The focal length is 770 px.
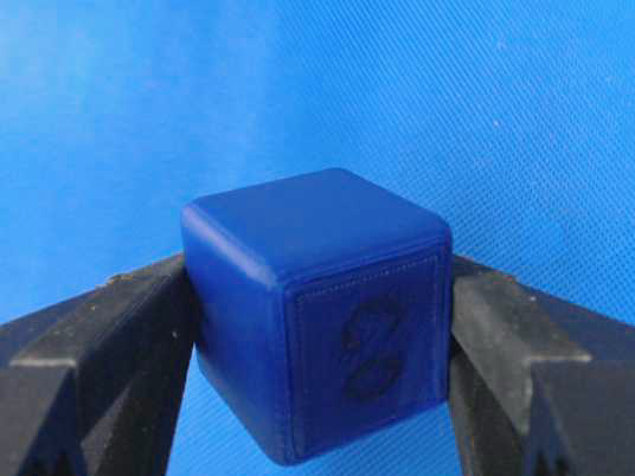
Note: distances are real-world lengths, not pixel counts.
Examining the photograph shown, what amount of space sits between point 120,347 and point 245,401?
3.4 cm

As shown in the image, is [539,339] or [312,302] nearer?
[539,339]

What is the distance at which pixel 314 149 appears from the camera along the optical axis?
0.645 feet

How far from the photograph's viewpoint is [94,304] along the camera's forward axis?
0.115m

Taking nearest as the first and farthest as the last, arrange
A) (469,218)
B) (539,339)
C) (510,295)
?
(539,339) < (510,295) < (469,218)

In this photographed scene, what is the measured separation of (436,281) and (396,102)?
0.080 metres

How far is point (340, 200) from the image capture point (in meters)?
0.141

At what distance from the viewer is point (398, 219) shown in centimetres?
13.2

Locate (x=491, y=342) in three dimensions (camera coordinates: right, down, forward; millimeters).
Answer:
(25, 15, 110)

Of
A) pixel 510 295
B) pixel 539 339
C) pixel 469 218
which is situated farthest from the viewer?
pixel 469 218

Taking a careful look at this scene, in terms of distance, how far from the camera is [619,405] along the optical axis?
81mm

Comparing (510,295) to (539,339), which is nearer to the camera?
(539,339)

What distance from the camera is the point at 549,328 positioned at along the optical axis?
10.3 cm

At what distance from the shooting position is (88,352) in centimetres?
9.6

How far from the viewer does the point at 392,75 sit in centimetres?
20.0

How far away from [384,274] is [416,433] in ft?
0.203

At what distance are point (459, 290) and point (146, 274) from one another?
2.15 inches

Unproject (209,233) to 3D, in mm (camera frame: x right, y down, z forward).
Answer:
(-19, -1, 133)

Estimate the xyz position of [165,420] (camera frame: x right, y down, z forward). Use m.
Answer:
(-0.026, 0.032, 0.134)

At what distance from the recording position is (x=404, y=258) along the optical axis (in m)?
0.126

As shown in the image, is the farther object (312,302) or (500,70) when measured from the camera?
(500,70)

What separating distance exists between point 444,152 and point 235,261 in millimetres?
87
